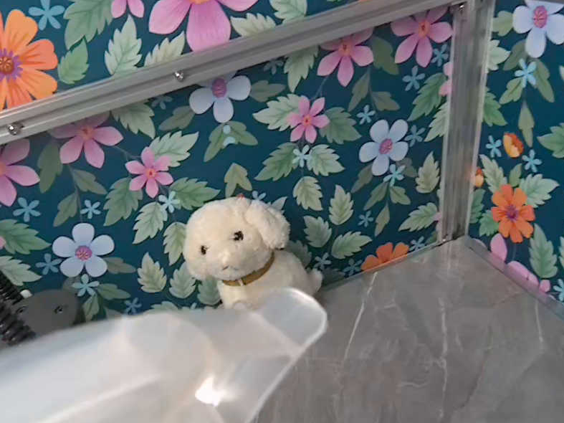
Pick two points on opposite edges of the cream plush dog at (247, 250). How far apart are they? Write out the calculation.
True size ≈ 14.9 cm
Edge pixels: (184, 263), (289, 243)
Size in the image = √((289 − 184)² + (263 − 243)²) = 107 px
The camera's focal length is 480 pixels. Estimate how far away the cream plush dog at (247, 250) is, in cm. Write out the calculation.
Depth = focal length × true size ÷ size in the image = 480 × 14.9 ÷ 107 = 66.8 cm
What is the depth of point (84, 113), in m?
0.586
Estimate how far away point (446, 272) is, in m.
0.803
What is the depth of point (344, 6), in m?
0.638
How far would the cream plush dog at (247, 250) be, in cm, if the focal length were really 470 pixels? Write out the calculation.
Depth = focal length × true size ÷ size in the image = 470 × 14.9 ÷ 107 = 65.4 cm
